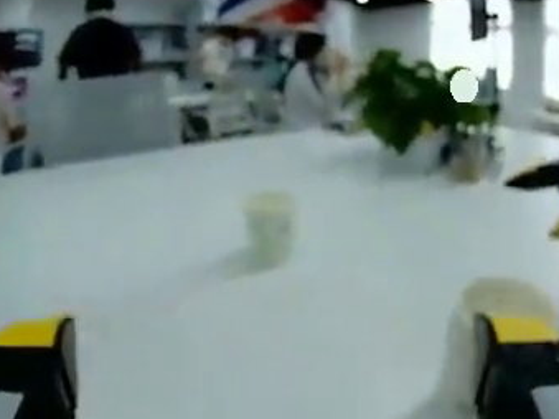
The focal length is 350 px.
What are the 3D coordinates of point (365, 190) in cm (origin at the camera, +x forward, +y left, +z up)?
(73.4, -18.3, 3.8)

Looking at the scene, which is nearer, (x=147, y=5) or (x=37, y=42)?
(x=37, y=42)

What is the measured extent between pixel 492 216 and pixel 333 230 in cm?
31.8

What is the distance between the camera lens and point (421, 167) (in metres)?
0.85

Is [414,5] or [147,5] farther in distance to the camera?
[414,5]

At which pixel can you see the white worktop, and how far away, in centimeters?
[197,309], 36.7 centimeters

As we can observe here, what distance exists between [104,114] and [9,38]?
2048 millimetres

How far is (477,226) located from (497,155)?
14.03 inches

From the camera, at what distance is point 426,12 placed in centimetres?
511.8

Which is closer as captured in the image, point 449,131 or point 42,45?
point 449,131

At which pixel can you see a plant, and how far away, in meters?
(414, 99), 0.717 meters

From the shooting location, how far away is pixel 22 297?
0.34 m

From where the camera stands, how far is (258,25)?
5342 mm

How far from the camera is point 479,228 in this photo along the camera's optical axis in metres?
0.54

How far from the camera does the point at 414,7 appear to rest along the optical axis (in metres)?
5.25

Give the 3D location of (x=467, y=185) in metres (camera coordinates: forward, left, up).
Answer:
(0.752, -0.448, 0.047)

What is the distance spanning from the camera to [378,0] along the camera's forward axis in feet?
19.01

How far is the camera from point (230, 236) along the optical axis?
0.54 meters

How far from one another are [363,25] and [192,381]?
729.4 cm
